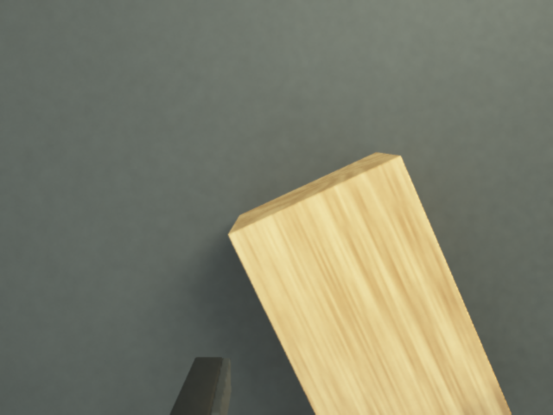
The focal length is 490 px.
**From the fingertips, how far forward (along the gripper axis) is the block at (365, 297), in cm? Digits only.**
1.0

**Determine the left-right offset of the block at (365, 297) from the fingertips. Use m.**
0.011 to the left

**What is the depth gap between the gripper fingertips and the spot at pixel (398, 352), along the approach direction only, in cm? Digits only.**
1.0

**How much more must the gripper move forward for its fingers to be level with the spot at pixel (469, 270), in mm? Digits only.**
49

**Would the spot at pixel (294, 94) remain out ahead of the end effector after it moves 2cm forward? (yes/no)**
yes

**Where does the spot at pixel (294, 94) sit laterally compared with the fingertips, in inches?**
1.2 to the left

